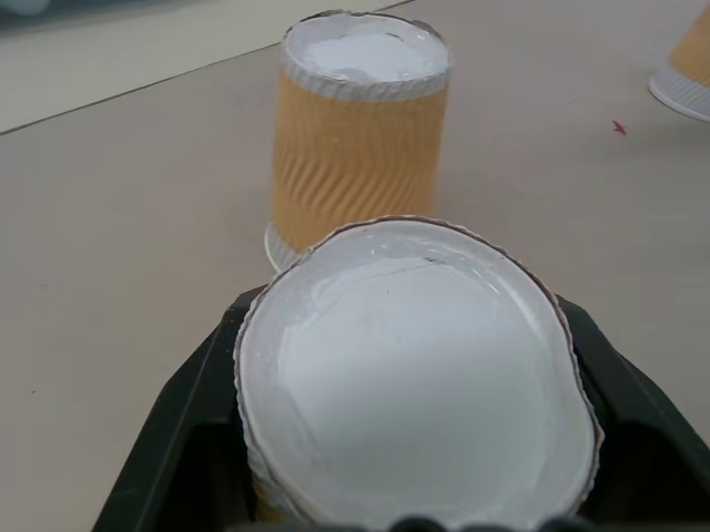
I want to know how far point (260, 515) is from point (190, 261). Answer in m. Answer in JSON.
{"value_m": 0.133}
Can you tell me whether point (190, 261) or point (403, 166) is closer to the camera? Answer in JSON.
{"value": "point (403, 166)"}
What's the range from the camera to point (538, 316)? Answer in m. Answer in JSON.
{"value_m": 0.067}
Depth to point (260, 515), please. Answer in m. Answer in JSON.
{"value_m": 0.063}
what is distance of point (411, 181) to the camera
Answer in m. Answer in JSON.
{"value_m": 0.144}
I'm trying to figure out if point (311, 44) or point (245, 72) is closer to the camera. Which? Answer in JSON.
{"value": "point (311, 44)"}
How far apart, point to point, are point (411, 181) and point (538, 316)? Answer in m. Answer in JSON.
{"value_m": 0.085}
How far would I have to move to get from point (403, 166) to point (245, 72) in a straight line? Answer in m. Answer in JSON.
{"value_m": 0.196}
